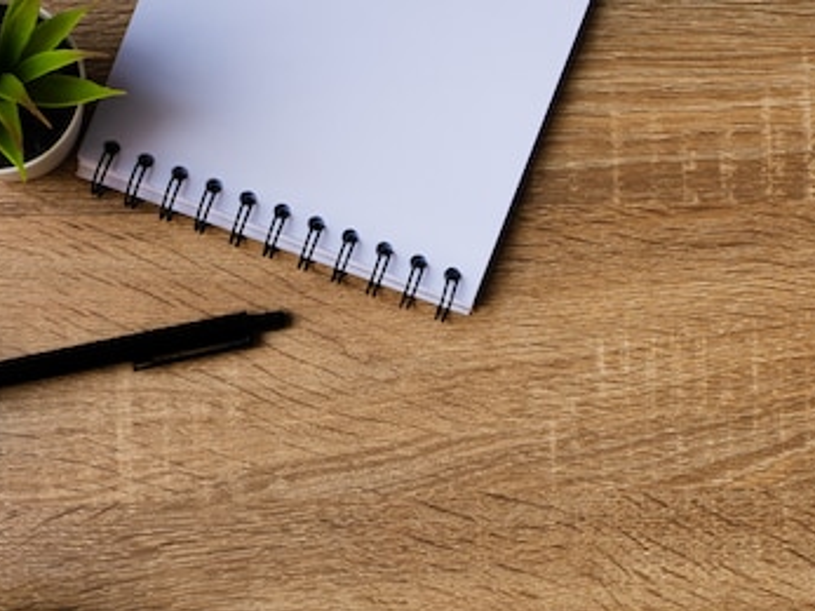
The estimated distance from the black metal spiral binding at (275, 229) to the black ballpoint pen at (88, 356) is 7.5 centimetres.
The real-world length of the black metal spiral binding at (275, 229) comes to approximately 12.6 centimetres.
